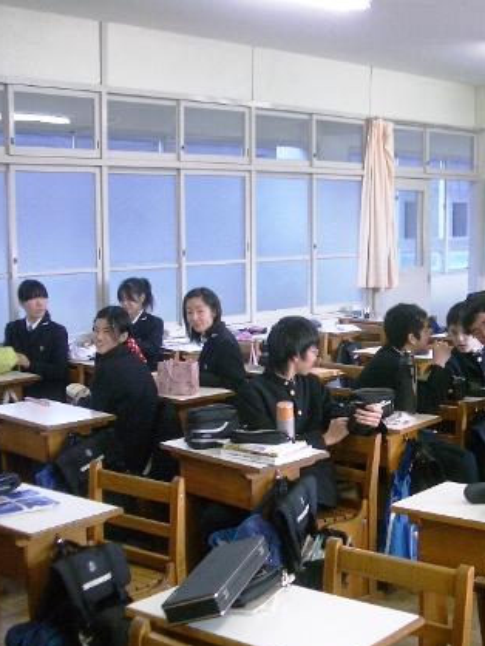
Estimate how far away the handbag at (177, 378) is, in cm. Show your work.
Edge pixels: (155, 378), (198, 378)
Real span ~ 22.7 cm
Span in pixels = 198 - 155 = 43 px
Focal length ~ 1000 px
Distance = focal length * real span / span in pixels = 1000 * 22.7 / 43 = 527.9 cm
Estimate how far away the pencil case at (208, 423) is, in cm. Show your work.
Edge pixels: (185, 424), (239, 424)
Real span ~ 22.8 cm
Span in pixels = 239 - 185 = 54 px
Distance = focal length * real span / span in pixels = 1000 * 22.8 / 54 = 422.2 cm
